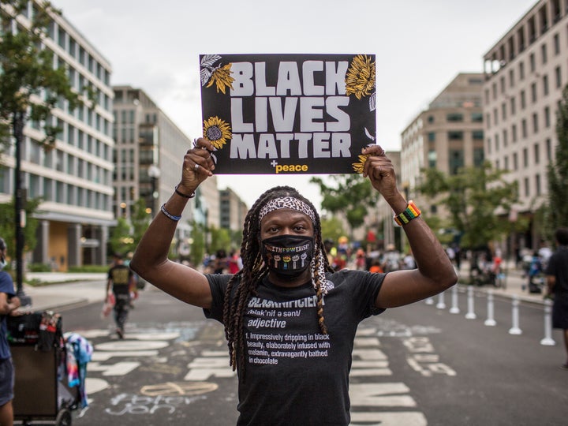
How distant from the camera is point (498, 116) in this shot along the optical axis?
59719mm

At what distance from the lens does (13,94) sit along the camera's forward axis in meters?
15.0

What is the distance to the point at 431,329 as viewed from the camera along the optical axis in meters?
12.6

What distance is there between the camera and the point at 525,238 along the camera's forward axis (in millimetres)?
56031

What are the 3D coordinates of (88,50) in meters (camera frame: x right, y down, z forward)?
(-20.30, -16.85, 60.59)

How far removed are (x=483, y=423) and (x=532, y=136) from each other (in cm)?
5080

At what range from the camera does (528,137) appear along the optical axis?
52.4 meters

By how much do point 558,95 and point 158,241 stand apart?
161ft

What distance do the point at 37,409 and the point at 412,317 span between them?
36.6ft

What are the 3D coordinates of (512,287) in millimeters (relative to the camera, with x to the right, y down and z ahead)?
(10372, 3386, 26469)

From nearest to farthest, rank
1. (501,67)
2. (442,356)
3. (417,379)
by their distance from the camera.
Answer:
1. (417,379)
2. (442,356)
3. (501,67)

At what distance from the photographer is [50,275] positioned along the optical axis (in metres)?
43.2

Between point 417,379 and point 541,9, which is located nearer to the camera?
point 417,379

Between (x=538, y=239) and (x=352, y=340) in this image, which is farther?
(x=538, y=239)

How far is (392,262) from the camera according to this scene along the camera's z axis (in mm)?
23109

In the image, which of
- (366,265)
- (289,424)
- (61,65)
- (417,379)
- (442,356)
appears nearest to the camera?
(289,424)

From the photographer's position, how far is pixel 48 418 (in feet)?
17.2

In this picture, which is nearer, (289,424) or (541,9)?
(289,424)

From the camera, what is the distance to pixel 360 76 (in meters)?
2.98

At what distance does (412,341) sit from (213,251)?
6772cm

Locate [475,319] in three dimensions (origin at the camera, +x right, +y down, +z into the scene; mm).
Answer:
(4744, 2651, 14453)

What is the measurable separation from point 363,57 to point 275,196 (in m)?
0.87

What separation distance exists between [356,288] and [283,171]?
73 cm
